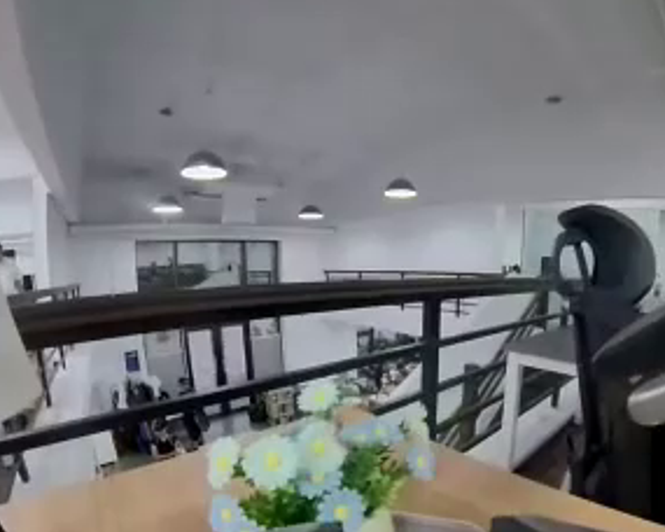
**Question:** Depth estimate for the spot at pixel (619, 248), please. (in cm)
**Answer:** 44.1 cm

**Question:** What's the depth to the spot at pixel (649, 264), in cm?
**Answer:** 38.7 cm

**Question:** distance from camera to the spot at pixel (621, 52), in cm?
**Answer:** 277.0 cm

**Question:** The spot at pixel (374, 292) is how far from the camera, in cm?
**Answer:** 97.7 cm

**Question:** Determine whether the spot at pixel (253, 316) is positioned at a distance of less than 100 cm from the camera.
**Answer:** yes

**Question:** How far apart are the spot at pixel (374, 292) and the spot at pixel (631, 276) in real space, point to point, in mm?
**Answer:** 652 mm

